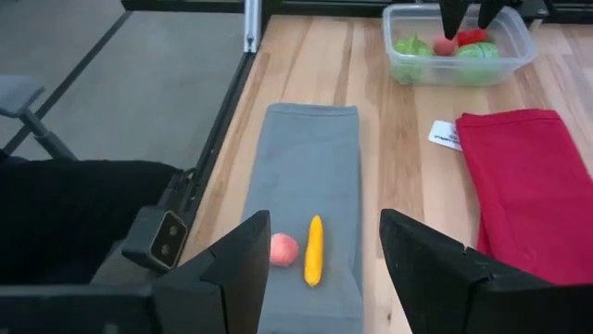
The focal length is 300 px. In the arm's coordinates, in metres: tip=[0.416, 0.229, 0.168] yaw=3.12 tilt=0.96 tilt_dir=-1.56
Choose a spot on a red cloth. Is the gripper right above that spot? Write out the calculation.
Red cloth: at (528, 171)
Where the gripper would land: (319, 306)
Error right in the picture ≈ 0.219 m
Error up in the picture ≈ 0.127 m
Picture right, in the arm's axes = (cos(yaw), sin(yaw)) = (cos(3.12), sin(3.12)) = (-1.000, 0.022)
Picture up, in the arm's axes = (-sin(yaw), cos(yaw)) = (-0.022, -1.000)
Move = error right × picture right + error up × picture up = 0.219 × (-1.000, 0.022) + 0.127 × (-0.022, -1.000) = (-0.222, -0.122) m
Goal = tip + move = (0.416, 0.229) + (-0.222, -0.122) = (0.194, 0.107) m
Length of the move = √((-0.222)² + (-0.122)²) = 0.253 m
Lined up (within 0.02 m)? 0.253 ≥ 0.02, so no
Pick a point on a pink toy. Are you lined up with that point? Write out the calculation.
Pink toy: at (283, 245)
Where the gripper would land: (319, 306)
Error right in the picture ≈ -0.031 m
Error up in the picture ≈ 0.046 m
Picture right, in the arm's axes = (cos(yaw), sin(yaw)) = (cos(3.12), sin(3.12)) = (-1.000, 0.022)
Picture up, in the arm's axes = (-sin(yaw), cos(yaw)) = (-0.022, -1.000)
Move = error right × picture right + error up × picture up = -0.031 × (-1.000, 0.022) + 0.046 × (-0.022, -1.000) = (0.030, -0.047) m
Goal = tip + move = (0.416, 0.229) + (0.030, -0.047) = (0.446, 0.182) m
Length of the move = √(0.030² + (-0.047)²) = 0.056 m
Lined up (within 0.02 m)? 0.056 ≥ 0.02, so no
